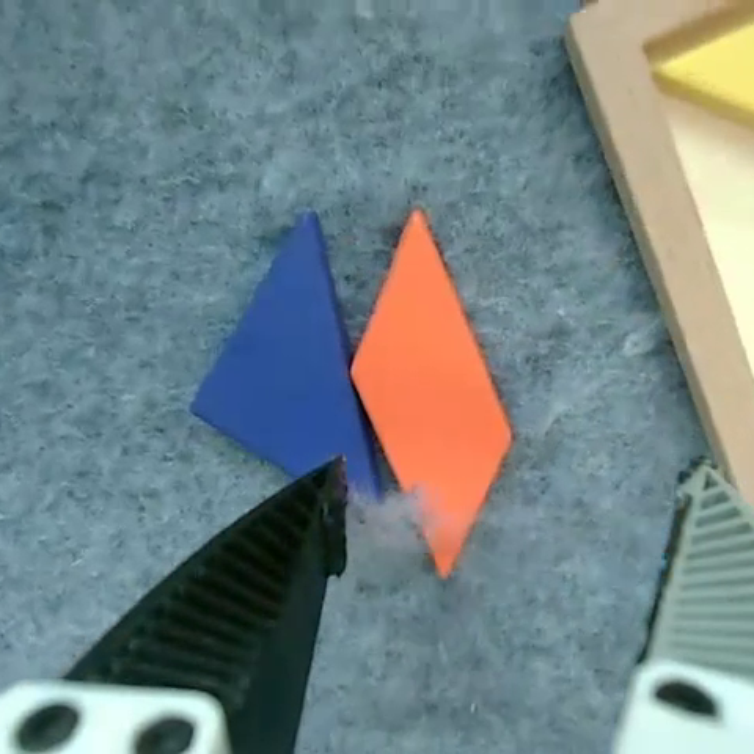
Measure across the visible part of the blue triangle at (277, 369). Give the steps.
Actual size ~ 3.1 cm
Edge pixels: (200, 387), (350, 353)
Size in the image = sqrt((350 - 200)**2 + (387 - 353)**2) = 154 px
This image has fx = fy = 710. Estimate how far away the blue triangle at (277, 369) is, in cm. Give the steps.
Distance from the camera = focal length * actual size / size in the image = 710 * 3.1 / 154 = 14.3 cm
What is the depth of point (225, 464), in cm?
15.2
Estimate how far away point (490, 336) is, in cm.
14.2
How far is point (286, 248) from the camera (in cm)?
13.4
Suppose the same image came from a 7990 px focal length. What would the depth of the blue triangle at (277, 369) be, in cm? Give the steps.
Distance from the camera = focal length * actual size / size in the image = 7990 * 3.1 / 154 = 160.8 cm
